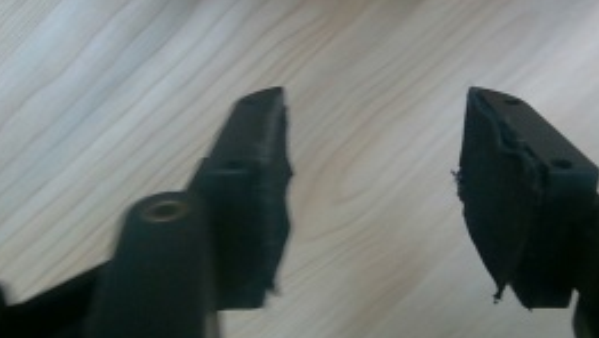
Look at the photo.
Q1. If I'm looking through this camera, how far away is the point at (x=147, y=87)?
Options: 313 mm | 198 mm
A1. 198 mm

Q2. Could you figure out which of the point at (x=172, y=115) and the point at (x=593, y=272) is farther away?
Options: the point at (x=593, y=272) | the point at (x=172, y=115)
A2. the point at (x=172, y=115)

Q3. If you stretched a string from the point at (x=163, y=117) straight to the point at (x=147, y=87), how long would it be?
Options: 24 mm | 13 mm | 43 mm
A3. 13 mm

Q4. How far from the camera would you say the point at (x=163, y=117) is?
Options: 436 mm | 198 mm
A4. 198 mm

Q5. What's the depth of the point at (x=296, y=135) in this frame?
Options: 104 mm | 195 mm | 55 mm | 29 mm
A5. 195 mm

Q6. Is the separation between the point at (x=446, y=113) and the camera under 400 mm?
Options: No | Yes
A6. Yes

